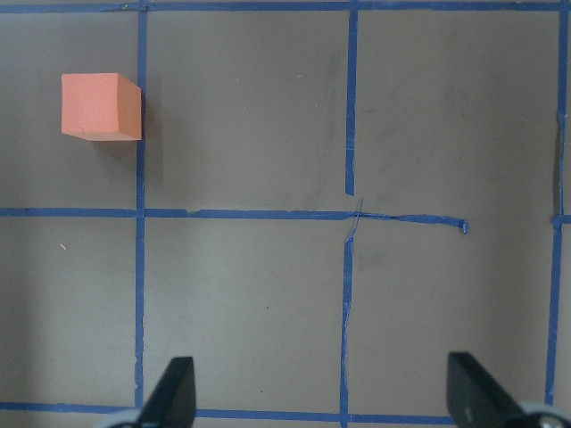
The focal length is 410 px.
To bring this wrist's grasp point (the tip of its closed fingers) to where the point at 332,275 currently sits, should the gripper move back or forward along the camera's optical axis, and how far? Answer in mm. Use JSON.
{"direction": "forward", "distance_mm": 313}

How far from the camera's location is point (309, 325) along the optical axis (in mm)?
476

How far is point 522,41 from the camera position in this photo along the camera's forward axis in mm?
457

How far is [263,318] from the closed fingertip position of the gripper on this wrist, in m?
0.33

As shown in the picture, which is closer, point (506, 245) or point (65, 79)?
point (65, 79)

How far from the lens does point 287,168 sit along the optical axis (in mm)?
471

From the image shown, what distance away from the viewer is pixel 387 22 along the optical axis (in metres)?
0.46

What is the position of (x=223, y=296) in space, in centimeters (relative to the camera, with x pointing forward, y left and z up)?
(47.9, 7.3, -9.3)

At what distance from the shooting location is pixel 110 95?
415 mm

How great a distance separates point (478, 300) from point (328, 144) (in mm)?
245

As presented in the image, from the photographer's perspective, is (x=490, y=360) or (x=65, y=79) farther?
(x=490, y=360)

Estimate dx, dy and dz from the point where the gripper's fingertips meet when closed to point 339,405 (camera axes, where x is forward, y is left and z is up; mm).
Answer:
(317, -49, -161)

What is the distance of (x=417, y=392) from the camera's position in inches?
18.67

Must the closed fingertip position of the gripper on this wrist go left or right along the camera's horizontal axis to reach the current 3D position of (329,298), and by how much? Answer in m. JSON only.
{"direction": "right", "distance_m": 0.037}

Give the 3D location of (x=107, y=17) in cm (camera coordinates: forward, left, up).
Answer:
(47.2, 20.5, 22.8)

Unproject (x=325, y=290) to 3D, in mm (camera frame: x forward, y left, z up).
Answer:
(474, -44, -85)

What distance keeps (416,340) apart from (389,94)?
281 mm

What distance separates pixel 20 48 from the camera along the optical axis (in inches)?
18.78

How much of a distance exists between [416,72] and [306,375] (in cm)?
36.6

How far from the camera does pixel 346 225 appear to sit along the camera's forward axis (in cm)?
47.1

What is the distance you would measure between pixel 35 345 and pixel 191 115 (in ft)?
1.08

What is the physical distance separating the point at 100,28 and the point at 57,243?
0.25 meters

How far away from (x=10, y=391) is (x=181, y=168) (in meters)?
0.34

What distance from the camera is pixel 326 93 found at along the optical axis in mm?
466

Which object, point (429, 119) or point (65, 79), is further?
point (429, 119)
